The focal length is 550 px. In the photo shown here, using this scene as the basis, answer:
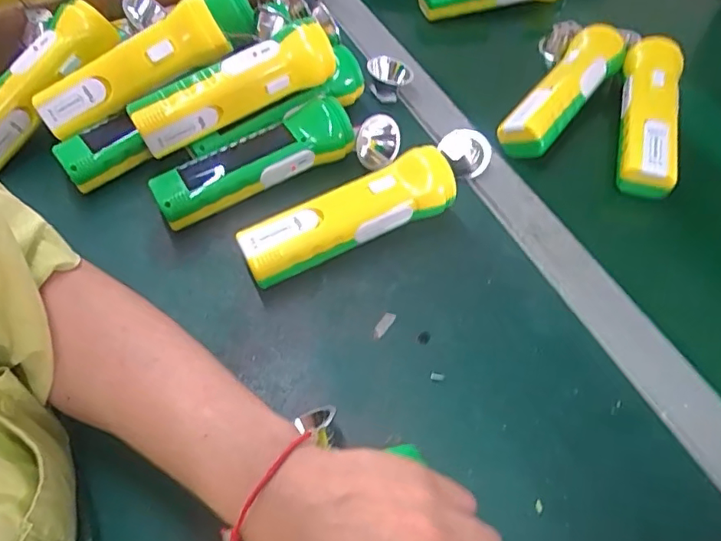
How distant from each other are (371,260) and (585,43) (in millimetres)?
298

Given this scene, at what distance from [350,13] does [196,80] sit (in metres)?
0.287

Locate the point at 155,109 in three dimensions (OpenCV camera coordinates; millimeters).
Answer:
(-153, -121, 411)

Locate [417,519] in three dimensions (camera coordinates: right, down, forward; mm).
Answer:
(24, 103, 228)

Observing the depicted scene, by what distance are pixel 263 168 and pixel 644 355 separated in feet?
1.002

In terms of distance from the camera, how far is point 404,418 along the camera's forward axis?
352 mm

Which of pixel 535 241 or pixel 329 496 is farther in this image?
pixel 535 241

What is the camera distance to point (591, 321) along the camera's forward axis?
38.4 cm

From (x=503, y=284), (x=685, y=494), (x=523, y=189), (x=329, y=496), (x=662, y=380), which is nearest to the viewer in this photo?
(x=329, y=496)

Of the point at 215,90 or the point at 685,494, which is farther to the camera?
the point at 215,90

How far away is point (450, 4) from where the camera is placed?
603mm

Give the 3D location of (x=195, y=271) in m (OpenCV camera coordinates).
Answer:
(-0.124, 0.001, 0.415)

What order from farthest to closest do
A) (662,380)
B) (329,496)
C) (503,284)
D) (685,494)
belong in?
(503,284), (662,380), (685,494), (329,496)

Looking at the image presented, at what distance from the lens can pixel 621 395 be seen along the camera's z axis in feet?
1.158

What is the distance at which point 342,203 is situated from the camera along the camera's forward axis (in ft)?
1.296

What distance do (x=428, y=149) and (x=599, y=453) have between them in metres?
0.236

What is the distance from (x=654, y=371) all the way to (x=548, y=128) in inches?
8.21

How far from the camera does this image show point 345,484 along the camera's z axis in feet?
0.790

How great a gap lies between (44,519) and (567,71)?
19.87 inches

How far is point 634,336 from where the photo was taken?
1.230 feet

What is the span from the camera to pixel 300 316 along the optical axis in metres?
0.389

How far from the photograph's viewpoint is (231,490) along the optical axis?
23.7 centimetres

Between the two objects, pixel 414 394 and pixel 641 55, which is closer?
pixel 414 394
